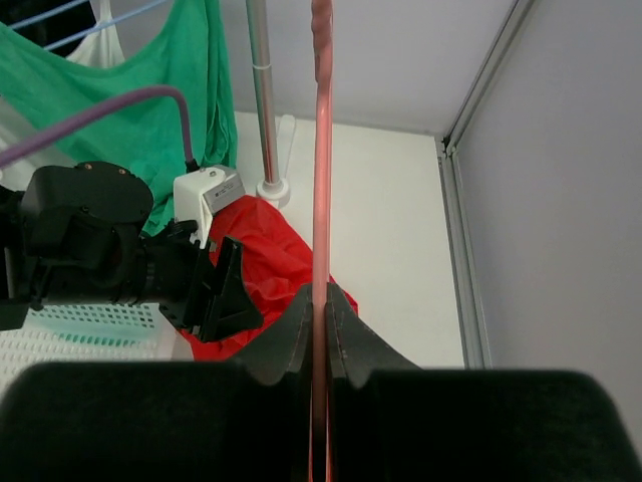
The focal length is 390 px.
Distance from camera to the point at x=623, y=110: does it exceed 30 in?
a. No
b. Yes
a
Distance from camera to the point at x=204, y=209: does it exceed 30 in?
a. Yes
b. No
b
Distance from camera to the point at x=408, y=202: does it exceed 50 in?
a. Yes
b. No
b
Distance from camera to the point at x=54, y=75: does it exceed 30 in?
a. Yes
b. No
b
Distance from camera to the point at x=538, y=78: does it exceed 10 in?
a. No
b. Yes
b
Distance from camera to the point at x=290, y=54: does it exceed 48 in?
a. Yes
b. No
b
